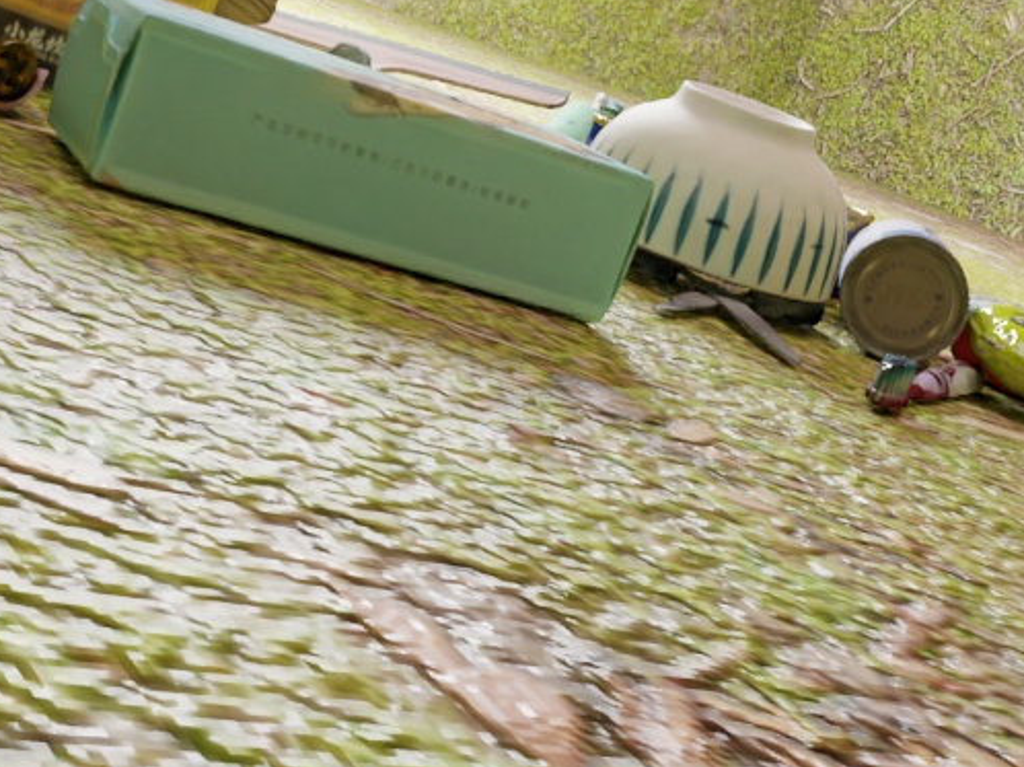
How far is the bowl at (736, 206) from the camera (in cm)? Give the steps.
Edges: (596, 136), (846, 249)
Actual size ~ 11.3 cm
Apparent size = sqrt((846 - 596)**2 + (249 - 136)**2) = 274 px
Focal length ~ 1890 px
Distance = focal length * actual size / apparent size = 1890 * 11.3 / 274 = 77.9 cm
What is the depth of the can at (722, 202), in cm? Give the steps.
Edges: (592, 142), (848, 247)
Actual size ~ 13.5 cm
Apparent size = sqrt((848 - 592)**2 + (247 - 142)**2) = 277 px
Distance = focal length * actual size / apparent size = 1890 * 13.5 / 277 = 92.1 cm
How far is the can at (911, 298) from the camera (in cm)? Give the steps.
Edges: (903, 218), (903, 356)
Actual size ~ 6.1 cm
Apparent size = 356 - 218 = 138 px
Distance = focal length * actual size / apparent size = 1890 * 6.1 / 138 = 83.5 cm
